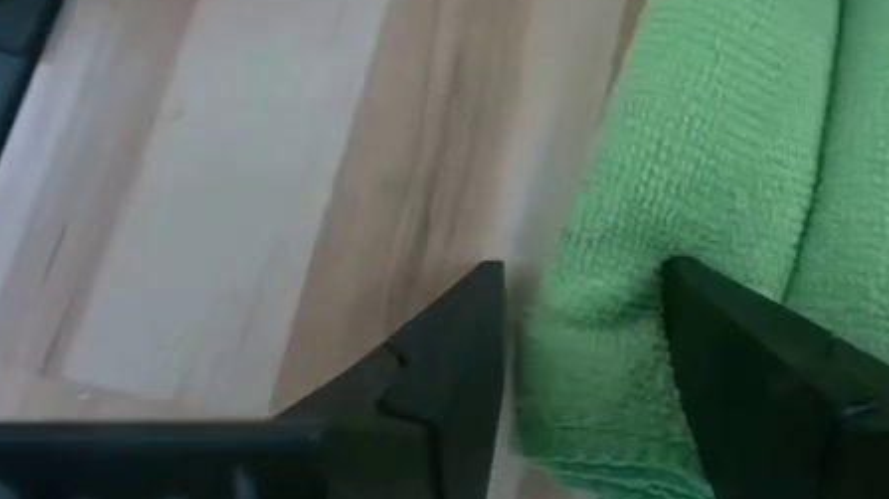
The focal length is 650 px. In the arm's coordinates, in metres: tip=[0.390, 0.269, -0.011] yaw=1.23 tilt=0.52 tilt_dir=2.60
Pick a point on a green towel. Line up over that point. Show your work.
Green towel: pixel (878, 140)
Where the gripper would land: (586, 281)
Offset right in the image ≈ 0.047 m
Offset up in the image ≈ 0.024 m
Image right, in the arm's axes = (cos(yaw), sin(yaw)) = (cos(1.23), sin(1.23)) = (0.334, 0.942)
Image up, in the arm's axes = (-sin(yaw), cos(yaw)) = (-0.942, 0.334)
Move = offset right × image right + offset up × image up = 0.047 × (0.334, 0.942) + 0.024 × (-0.942, 0.334) = (-0.007, 0.052) m
Target = tip + move = (0.390, 0.269) + (-0.007, 0.052) = (0.383, 0.321) m
Distance to move = √((-0.007)² + 0.052²) = 0.052 m
Lined up before moving (within 0.02 m)? 0.052 ≥ 0.02, so no
